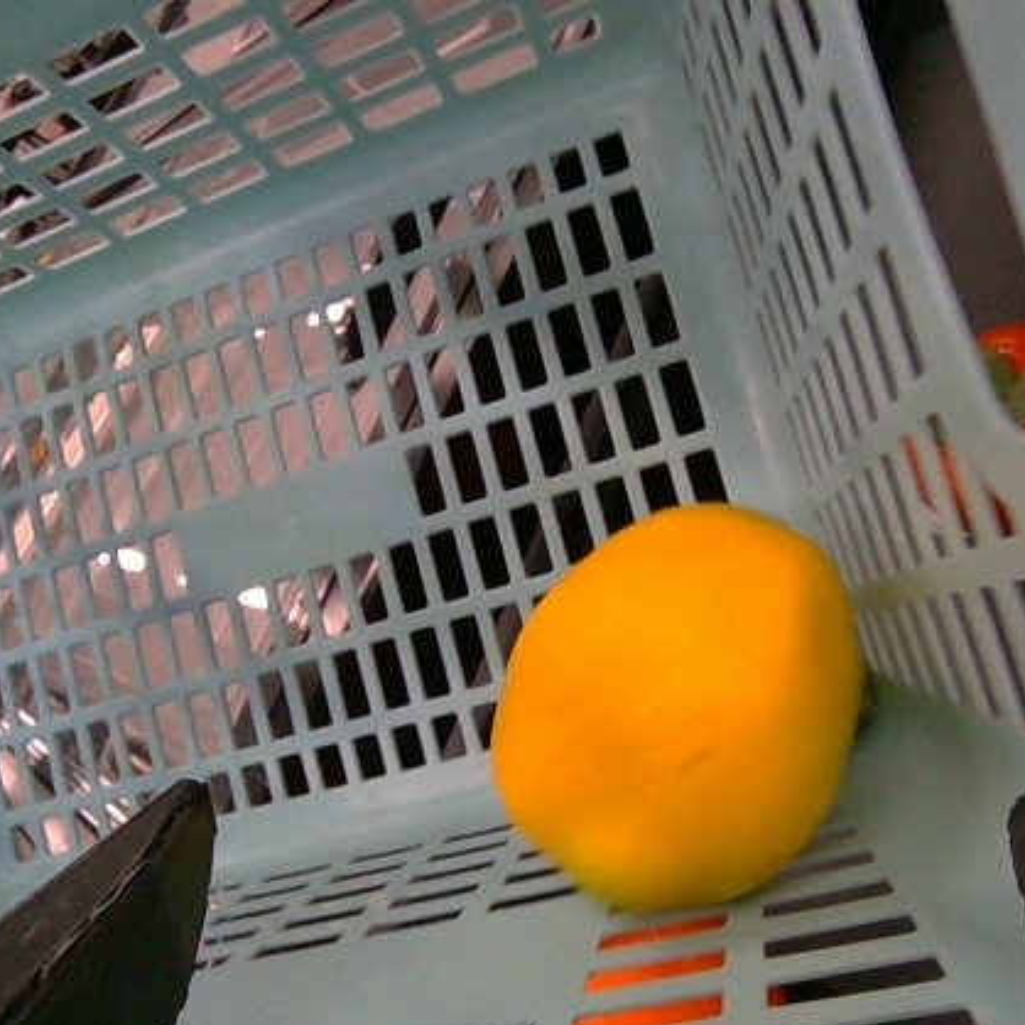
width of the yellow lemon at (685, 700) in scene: 82mm
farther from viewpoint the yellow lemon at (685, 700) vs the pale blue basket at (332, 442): the pale blue basket
